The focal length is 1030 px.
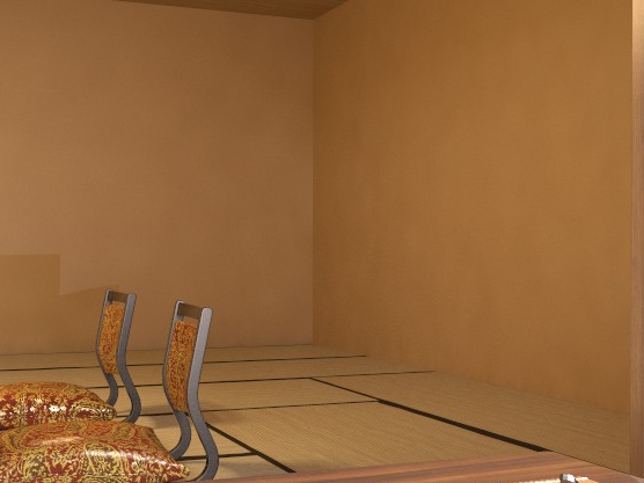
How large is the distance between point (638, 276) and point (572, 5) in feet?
11.2

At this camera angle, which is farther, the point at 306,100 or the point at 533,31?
the point at 306,100

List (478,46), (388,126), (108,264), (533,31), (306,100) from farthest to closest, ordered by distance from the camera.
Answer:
1. (306,100)
2. (108,264)
3. (388,126)
4. (478,46)
5. (533,31)

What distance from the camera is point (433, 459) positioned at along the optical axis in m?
3.52

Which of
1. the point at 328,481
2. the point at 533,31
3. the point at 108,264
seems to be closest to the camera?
the point at 328,481

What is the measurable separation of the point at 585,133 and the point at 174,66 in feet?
11.9

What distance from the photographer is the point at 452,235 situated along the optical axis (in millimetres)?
5944

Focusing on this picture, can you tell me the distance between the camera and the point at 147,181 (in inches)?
293

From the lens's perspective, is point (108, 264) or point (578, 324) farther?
point (108, 264)

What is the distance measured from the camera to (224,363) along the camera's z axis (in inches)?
258

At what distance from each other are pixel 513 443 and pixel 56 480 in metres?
1.75

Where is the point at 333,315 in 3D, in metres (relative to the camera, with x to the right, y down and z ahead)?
(0.08, 0.55, 7.55)

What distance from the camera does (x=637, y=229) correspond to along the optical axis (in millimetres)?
1771

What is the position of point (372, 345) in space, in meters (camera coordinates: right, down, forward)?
(0.34, 0.70, 6.92)

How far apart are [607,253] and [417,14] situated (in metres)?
2.35

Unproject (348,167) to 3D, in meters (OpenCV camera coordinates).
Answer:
(0.19, -0.53, 7.32)

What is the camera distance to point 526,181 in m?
5.26

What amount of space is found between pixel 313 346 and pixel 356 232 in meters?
1.05

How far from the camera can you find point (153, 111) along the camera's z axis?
7.45m

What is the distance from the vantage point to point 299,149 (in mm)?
7889

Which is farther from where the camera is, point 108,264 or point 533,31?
point 108,264

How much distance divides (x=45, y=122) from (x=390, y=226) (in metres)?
2.53

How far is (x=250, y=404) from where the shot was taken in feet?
15.6
